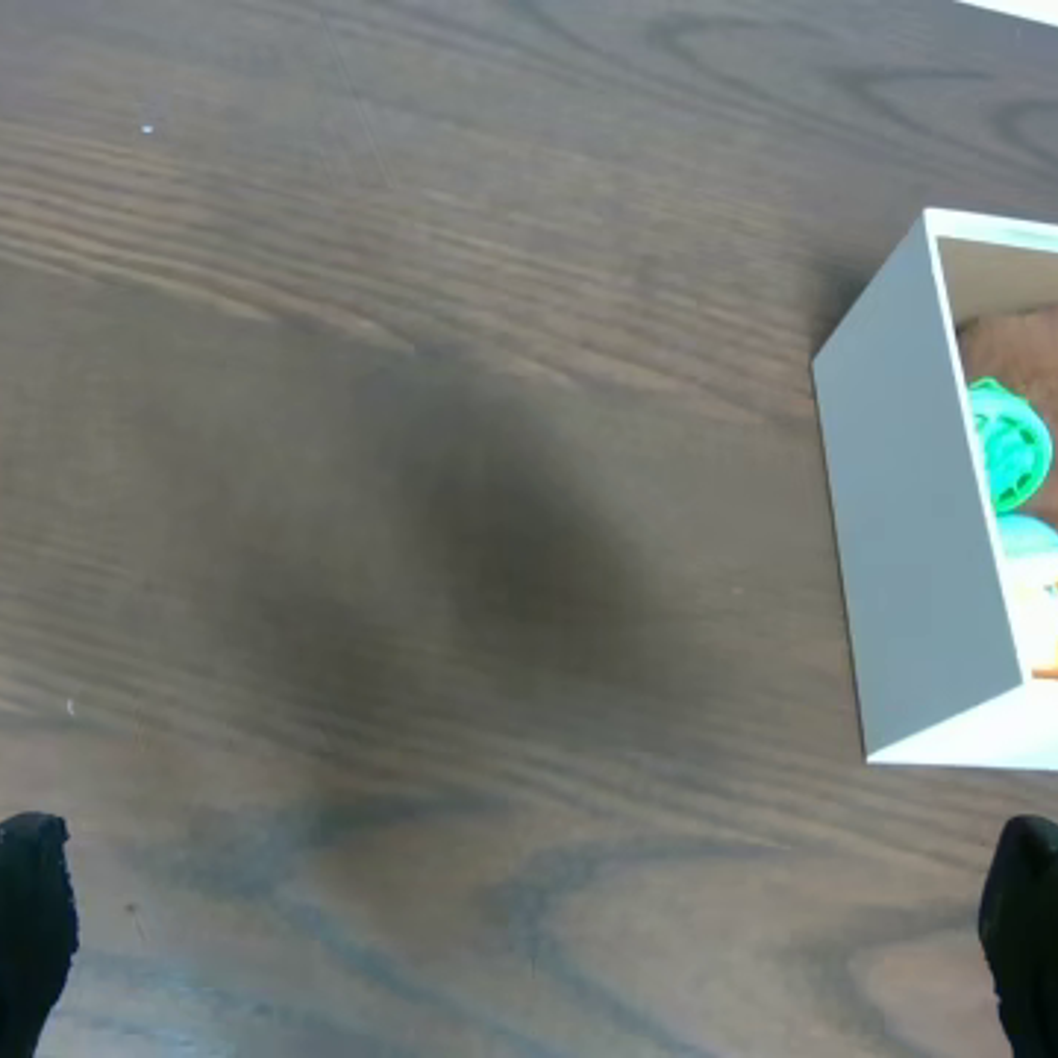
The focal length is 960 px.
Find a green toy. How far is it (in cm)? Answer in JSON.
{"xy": [1009, 427], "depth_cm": 34.5}
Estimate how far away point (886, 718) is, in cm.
35.5
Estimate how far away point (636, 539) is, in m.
0.39
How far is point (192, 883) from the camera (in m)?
0.31
